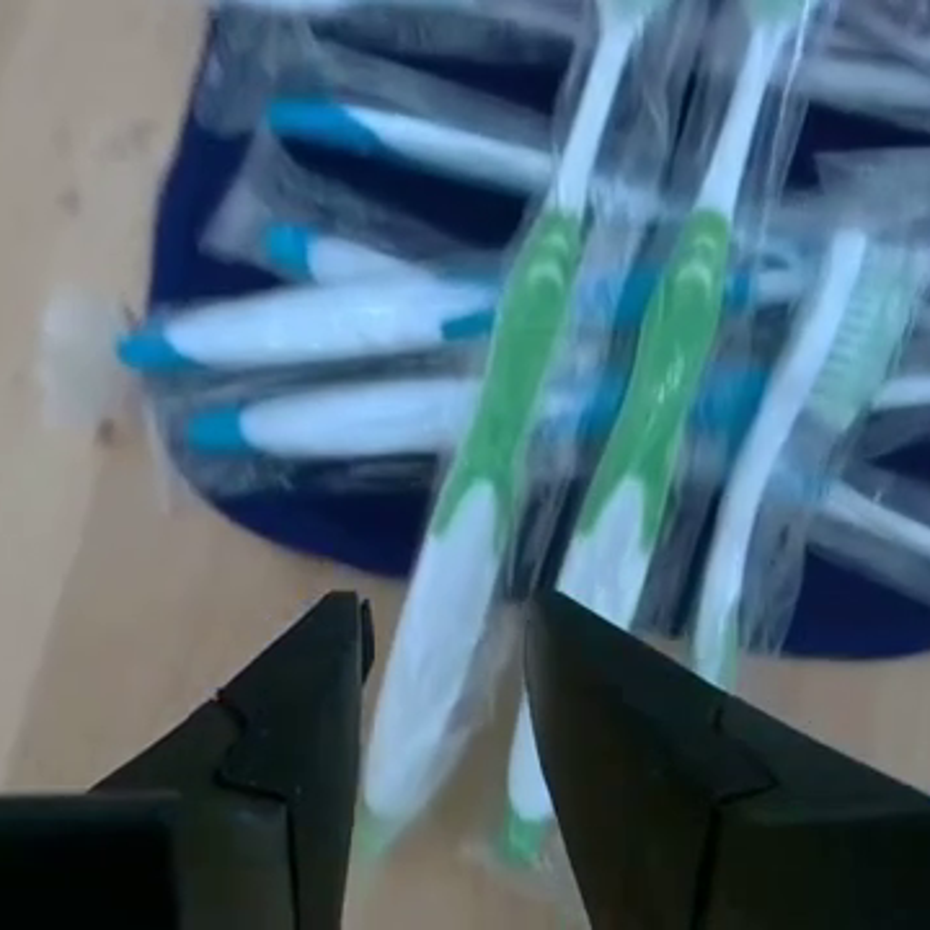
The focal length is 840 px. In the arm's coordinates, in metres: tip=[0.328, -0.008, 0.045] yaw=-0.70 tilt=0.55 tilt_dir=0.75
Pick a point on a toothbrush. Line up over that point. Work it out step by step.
Toothbrush: pixel (414, 753)
Where the gripper would land: (403, 624)
Error right in the image ≈ 0.002 m
Error up in the image ≈ -0.023 m
Image right, in the arm's axes = (cos(yaw), sin(yaw)) = (cos(-0.70), sin(-0.70)) = (0.765, -0.644)
Image up, in the arm's axes = (-sin(yaw), cos(yaw)) = (0.644, 0.765)
Move = error right × image right + error up × image up = 0.002 × (0.765, -0.644) + (-0.023) × (0.644, 0.765) = (-0.013, -0.019) m
Goal = tip + move = (0.328, -0.008) + (-0.013, -0.019) = (0.315, -0.027) m
Distance to move = √((-0.013)² + (-0.019)²) = 0.023 m
Lined up before the move (within 0.02 m)? 0.023 ≥ 0.02, so no
